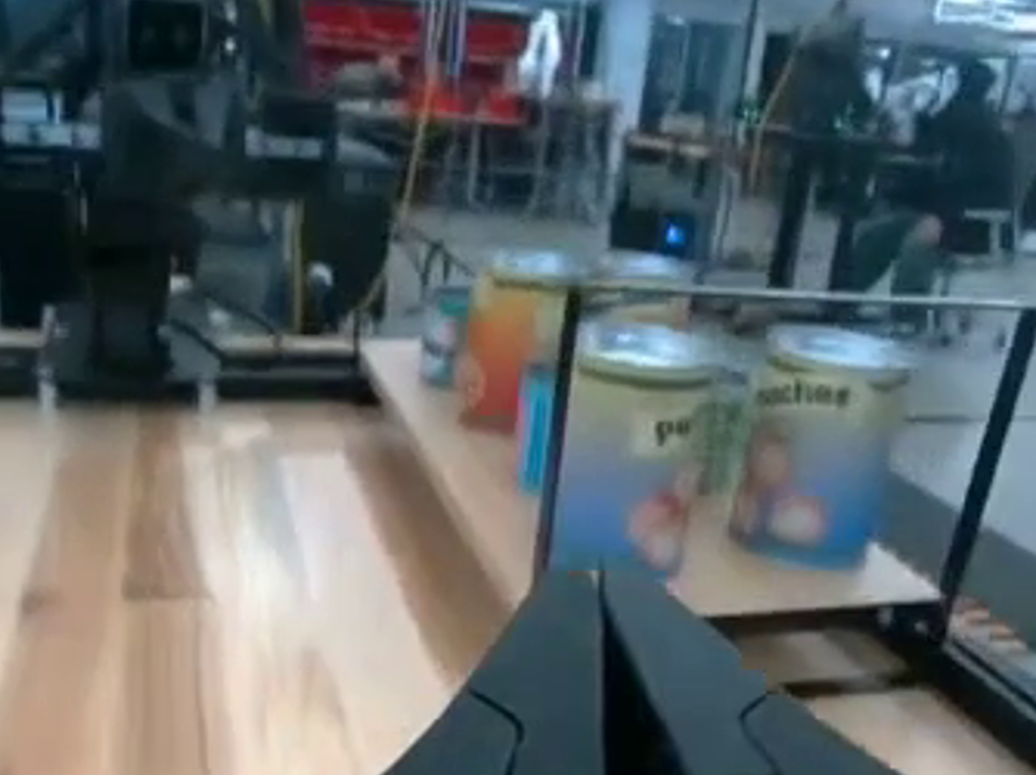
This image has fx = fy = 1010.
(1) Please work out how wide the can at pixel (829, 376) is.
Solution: 2.5in
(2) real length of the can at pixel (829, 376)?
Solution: 4.4in
